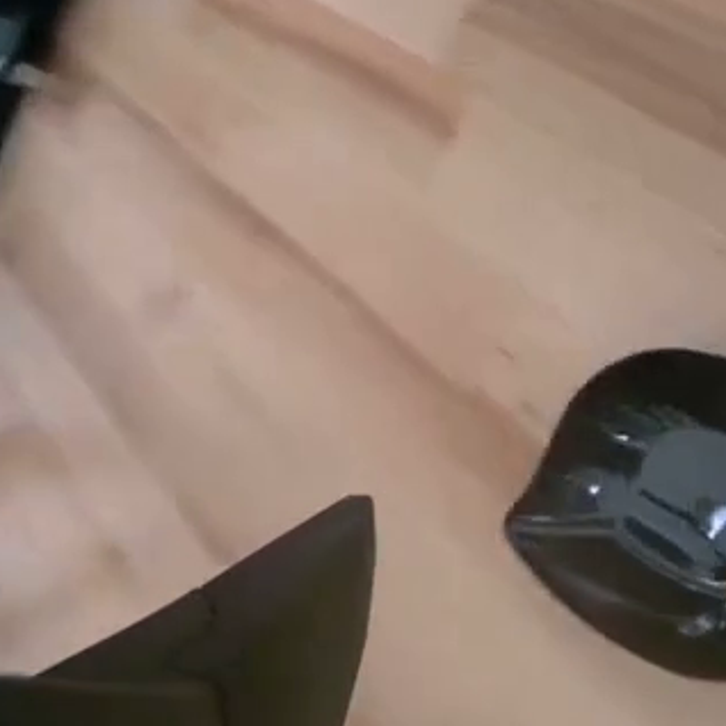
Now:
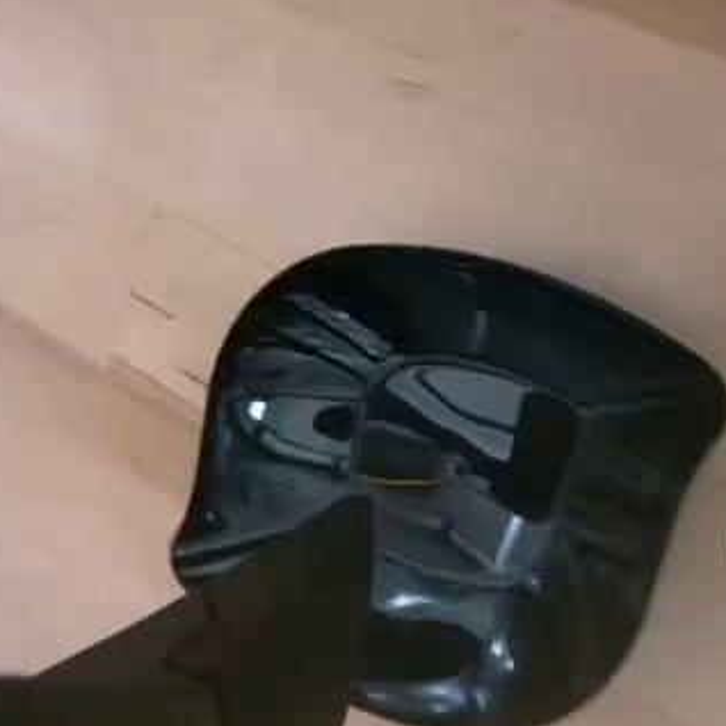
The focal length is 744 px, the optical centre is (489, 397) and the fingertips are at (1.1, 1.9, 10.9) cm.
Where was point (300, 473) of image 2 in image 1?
[602, 491]
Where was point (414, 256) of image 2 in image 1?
[710, 362]
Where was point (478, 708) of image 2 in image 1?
[685, 657]
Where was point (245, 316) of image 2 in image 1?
[590, 385]
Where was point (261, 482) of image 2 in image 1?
[576, 492]
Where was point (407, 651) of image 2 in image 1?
[646, 614]
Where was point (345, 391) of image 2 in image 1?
[642, 444]
